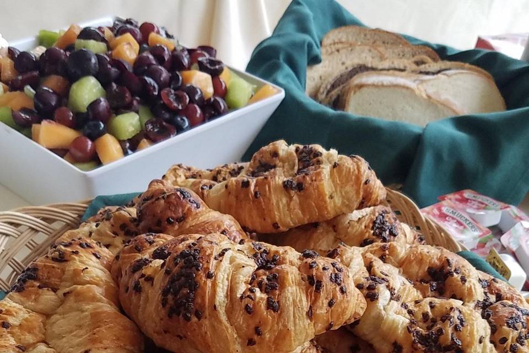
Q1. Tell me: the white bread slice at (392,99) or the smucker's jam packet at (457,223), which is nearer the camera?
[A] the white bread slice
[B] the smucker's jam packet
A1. [B] the smucker's jam packet

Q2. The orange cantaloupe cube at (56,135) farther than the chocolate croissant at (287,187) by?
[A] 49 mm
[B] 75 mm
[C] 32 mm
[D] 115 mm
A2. [D] 115 mm

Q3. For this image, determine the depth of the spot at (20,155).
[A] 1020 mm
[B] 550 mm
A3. [B] 550 mm

